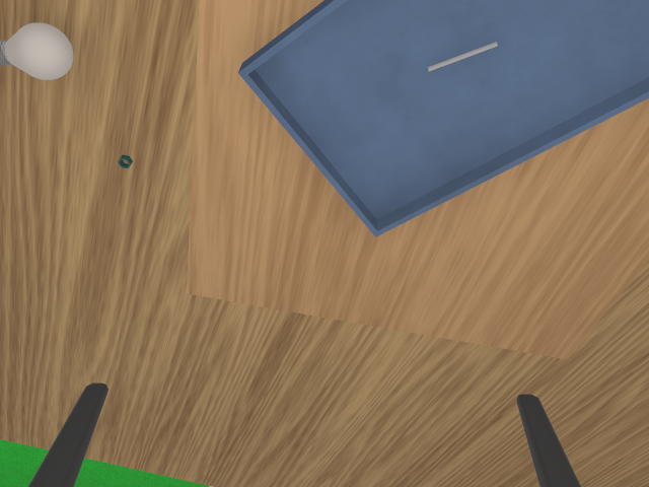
Q: What's the camera's distance to point (274, 209)? Round it.
A: Around 46 centimeters.
Q: In this picture, how far from the camera is the nut at (123, 163)? Round it.
A: It's 43 centimeters away.
Q: Would the bulb at (38, 51) be more than 80 centimeters from the camera in this shot?
A: no
Q: Report the depth value at the tray at (451, 112). Round it.
A: I'd estimate 39 centimeters.
Q: Judging from the image, how far is the nut at (123, 163) from the tray at (451, 112)? Round it.
A: It comes to 27 centimeters.
Q: How far away does point (230, 42) sit from the point where this was shot? Round it.
A: It's 37 centimeters away.
Q: Depth estimate for point (409, 82), please. Round it.
A: Depth: 38 centimeters.
Q: If I'm looking through this camera, how far away is point (115, 6)? Round it.
A: Close to 36 centimeters.
